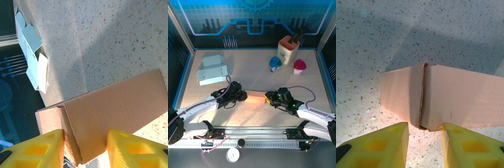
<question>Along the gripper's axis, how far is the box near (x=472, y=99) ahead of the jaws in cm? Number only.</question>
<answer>2.8</answer>
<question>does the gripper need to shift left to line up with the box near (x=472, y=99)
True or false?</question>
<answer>false</answer>
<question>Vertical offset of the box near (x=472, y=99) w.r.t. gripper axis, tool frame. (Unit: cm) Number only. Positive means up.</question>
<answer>+0.4</answer>
